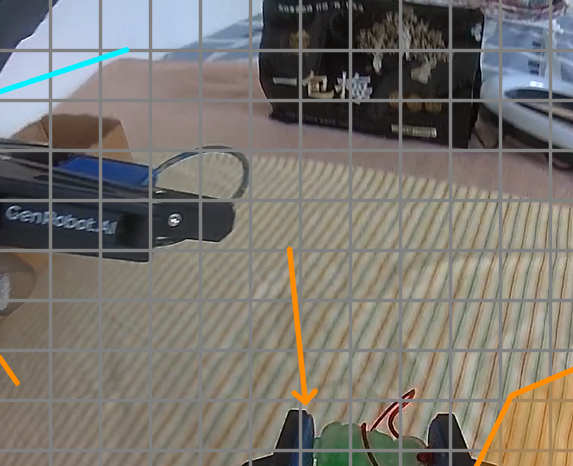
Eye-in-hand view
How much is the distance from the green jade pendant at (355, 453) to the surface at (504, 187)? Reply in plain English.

Between the green jade pendant at (355, 453) and the surface at (504, 187), the distance is 34.2 centimeters.

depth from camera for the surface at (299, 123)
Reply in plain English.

The photo places the surface at (299, 123) at a depth of 50.8 centimeters.

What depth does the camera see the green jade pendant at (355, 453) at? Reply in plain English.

The green jade pendant at (355, 453) lies at roughly 11.1 centimeters from the camera.

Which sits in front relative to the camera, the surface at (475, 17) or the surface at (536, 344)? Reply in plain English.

Of the surface at (475, 17) and the surface at (536, 344), nearest the camera position is the surface at (536, 344).

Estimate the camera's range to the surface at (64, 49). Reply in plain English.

Along the camera's viewing axis, the surface at (64, 49) is 68.3 centimeters out.

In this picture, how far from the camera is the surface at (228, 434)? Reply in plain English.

The surface at (228, 434) has a depth from the camera of 23.1 centimeters.

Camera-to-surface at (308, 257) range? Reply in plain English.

The camera depth at the surface at (308, 257) is 32.9 centimeters.

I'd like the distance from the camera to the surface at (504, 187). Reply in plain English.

The surface at (504, 187) is at a depth of 38.1 centimeters.

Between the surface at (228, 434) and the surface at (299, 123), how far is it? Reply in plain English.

Straight-line distance, the surface at (299, 123) to the surface at (228, 434): 36.7 centimeters.

